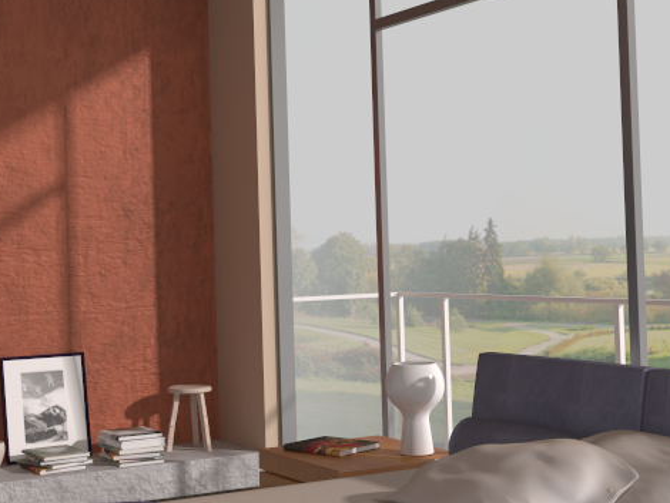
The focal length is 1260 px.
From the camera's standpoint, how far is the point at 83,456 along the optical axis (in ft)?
20.7

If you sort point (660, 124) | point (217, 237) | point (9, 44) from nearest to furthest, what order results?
point (9, 44), point (217, 237), point (660, 124)

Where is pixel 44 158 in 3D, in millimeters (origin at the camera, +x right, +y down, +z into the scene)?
(-1563, -499, 6753)

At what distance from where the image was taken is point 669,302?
5.39 m

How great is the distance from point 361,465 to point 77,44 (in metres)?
3.32

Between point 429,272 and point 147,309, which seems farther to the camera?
point 429,272

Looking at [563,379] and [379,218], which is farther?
[379,218]

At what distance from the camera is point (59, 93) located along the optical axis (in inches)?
268

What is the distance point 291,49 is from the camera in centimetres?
2394

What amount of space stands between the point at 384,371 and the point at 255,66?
1860 mm

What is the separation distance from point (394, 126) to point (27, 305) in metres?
17.4

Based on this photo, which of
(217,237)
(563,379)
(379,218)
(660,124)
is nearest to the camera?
(563,379)

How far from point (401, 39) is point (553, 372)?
1988 cm

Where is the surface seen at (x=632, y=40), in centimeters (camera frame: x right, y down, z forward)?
(105, -74, 447)

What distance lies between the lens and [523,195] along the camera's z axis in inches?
916

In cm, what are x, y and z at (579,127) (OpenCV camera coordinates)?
(445, -226, 2311)

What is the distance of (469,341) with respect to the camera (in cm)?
2345

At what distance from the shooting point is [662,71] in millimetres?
22860

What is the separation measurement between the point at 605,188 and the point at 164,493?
58.1 ft

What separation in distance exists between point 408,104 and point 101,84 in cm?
1699

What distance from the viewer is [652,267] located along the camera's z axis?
22926 mm

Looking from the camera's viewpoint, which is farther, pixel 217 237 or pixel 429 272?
pixel 429 272

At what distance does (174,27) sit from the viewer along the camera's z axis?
23.4 feet
